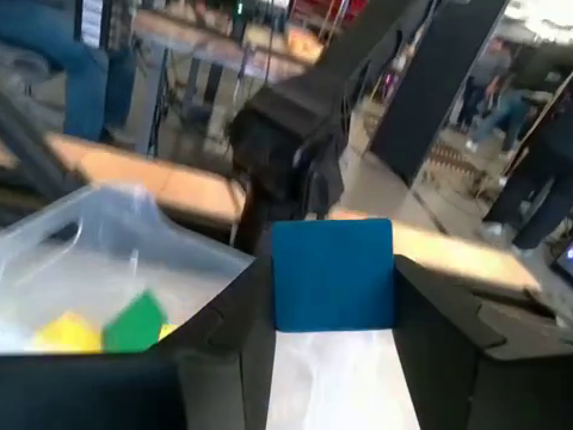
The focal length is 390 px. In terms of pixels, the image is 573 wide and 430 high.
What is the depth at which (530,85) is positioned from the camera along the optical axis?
3.046 meters

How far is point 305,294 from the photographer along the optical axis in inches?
3.80

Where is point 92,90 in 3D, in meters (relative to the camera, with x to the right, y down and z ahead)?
(-0.906, -0.583, 1.808)

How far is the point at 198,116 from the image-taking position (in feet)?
8.202

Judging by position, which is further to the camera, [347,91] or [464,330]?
[347,91]

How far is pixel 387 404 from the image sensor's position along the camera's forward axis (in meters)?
0.280

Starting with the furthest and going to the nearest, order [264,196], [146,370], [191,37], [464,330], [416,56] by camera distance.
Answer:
1. [416,56]
2. [191,37]
3. [264,196]
4. [464,330]
5. [146,370]

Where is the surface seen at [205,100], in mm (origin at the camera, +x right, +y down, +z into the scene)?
(-533, -755, 2573)

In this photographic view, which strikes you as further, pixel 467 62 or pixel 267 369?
pixel 467 62

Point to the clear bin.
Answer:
(51, 269)

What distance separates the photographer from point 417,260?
0.451 meters

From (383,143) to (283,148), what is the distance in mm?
2910

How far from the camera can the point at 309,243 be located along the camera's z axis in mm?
98

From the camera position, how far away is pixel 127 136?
199.9 cm

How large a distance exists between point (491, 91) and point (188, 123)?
254.0 cm

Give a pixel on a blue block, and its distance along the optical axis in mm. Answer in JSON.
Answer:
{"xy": [334, 275], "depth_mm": 97}

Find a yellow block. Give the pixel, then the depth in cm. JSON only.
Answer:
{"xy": [71, 332], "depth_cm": 21.9}

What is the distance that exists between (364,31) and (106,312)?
28.5 cm

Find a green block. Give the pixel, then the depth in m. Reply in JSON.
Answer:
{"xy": [136, 321], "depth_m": 0.225}

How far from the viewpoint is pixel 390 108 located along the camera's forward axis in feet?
9.718

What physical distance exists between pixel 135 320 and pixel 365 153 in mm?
3231
